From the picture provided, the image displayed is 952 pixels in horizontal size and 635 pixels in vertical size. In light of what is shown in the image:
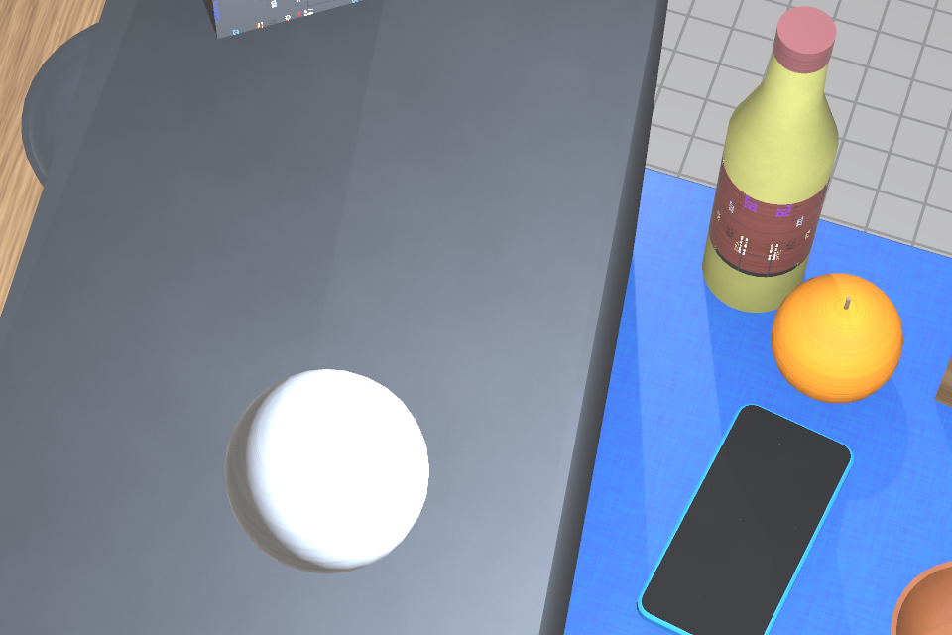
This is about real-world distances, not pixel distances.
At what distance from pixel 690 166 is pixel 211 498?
1697 millimetres

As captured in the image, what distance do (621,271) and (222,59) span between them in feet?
0.935

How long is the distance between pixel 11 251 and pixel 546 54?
242 millimetres

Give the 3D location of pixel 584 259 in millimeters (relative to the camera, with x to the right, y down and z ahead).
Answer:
(42, -22, 922)

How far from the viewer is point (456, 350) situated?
90.0 centimetres

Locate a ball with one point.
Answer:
(326, 471)

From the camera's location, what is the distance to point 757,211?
1301 mm

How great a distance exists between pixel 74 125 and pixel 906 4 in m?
1.818

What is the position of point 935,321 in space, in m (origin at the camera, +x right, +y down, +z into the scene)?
(0.268, 0.003, 1.389)

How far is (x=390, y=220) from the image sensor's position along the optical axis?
929 millimetres

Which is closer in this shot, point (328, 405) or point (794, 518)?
point (328, 405)

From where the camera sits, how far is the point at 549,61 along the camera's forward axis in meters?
0.969

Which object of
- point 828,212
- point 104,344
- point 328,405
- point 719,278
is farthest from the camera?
point 828,212

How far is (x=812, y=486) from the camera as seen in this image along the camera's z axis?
132.4 cm

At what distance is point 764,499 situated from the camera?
51.96 inches

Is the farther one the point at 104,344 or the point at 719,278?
the point at 719,278

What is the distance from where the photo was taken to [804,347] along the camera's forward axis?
1314 millimetres

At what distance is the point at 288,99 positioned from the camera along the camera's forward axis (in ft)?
3.141
